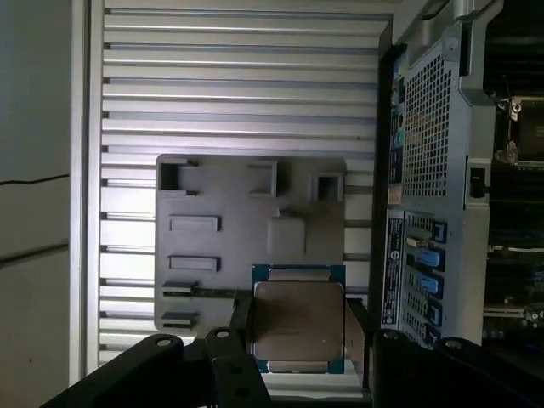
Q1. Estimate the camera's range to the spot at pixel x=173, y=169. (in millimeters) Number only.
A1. 384

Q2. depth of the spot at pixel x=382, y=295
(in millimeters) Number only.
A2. 373

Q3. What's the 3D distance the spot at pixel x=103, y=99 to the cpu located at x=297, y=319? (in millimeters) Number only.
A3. 364

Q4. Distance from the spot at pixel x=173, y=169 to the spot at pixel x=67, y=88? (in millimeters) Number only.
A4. 1153

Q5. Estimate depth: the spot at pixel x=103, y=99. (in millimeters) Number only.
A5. 393

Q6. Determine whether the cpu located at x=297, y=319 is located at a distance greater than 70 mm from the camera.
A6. Yes.

